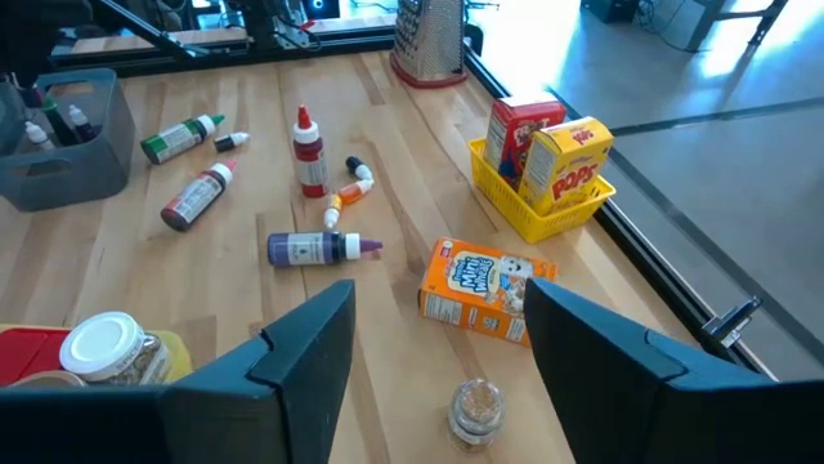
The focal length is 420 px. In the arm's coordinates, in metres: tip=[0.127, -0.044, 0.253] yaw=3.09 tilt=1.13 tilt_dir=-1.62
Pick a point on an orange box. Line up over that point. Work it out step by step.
Orange box: at (470, 297)
Spot straight below the gripper: below the picture
Error right in the picture ≈ 0.044 m
Error up in the picture ≈ 0.159 m
Picture right, in the arm's axes = (cos(yaw), sin(yaw)) = (cos(3.09), sin(3.09)) = (-0.999, 0.052)
Picture up, in the arm's axes = (-sin(yaw), cos(yaw)) = (-0.052, -0.999)
Move = error right × picture right + error up × picture up = 0.044 × (-0.999, 0.052) + 0.159 × (-0.052, -0.999) = (-0.052, -0.157) m
New position = tip + move = (0.127, -0.044) + (-0.052, -0.157) = (0.075, -0.201) m
Length of the move = √((-0.052)² + (-0.157)²) = 0.165 m
Lined up to begin with (within 0.02 m)? 0.165 ≥ 0.02, so no
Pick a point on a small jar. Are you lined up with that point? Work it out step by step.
Small jar: at (477, 407)
Spot straight below the gripper: below the picture
Error right in the picture ≈ 0.036 m
Error up in the picture ≈ 0.053 m
Picture right, in the arm's axes = (cos(yaw), sin(yaw)) = (cos(3.09), sin(3.09)) = (-0.999, 0.052)
Picture up, in the arm's axes = (-sin(yaw), cos(yaw)) = (-0.052, -0.999)
Move = error right × picture right + error up × picture up = 0.036 × (-0.999, 0.052) + 0.053 × (-0.052, -0.999) = (-0.039, -0.051) m
New position = tip + move = (0.127, -0.044) + (-0.039, -0.051) = (0.088, -0.095) m
Length of the move = √((-0.039)² + (-0.051)²) = 0.064 m
Lined up (within 0.02 m)? 0.064 ≥ 0.02, so no
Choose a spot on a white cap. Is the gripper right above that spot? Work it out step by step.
White cap: at (101, 346)
Spot straight below the gripper: below the picture
Error right in the picture ≈ -0.214 m
Error up in the picture ≈ 0.069 m
Picture right, in the arm's axes = (cos(yaw), sin(yaw)) = (cos(3.09), sin(3.09)) = (-0.999, 0.052)
Picture up, in the arm's axes = (-sin(yaw), cos(yaw)) = (-0.052, -0.999)
Move = error right × picture right + error up × picture up = -0.214 × (-0.999, 0.052) + 0.069 × (-0.052, -0.999) = (0.210, -0.080) m
New position = tip + move = (0.127, -0.044) + (0.210, -0.080) = (0.337, -0.124) m
Length of the move = √(0.210² + (-0.080)²) = 0.225 m
Lined up (within 0.02 m)? 0.225 ≥ 0.02, so no
